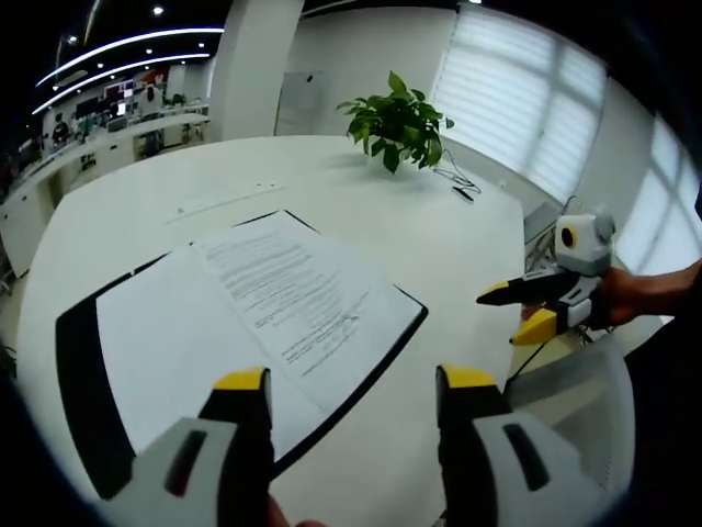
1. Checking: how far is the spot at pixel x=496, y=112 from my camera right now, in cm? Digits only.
154.1
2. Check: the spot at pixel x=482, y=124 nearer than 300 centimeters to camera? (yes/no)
yes
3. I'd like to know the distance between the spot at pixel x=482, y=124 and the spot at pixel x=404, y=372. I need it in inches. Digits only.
93.9
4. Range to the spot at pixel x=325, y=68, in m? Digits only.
2.270
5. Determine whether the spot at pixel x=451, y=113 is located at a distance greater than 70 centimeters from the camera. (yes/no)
yes
